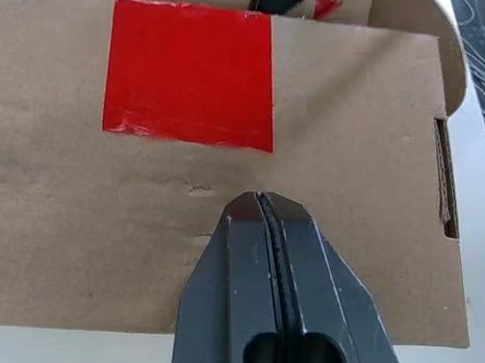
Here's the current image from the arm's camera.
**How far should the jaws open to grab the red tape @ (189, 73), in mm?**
~46mm

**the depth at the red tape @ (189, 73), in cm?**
~11.7cm

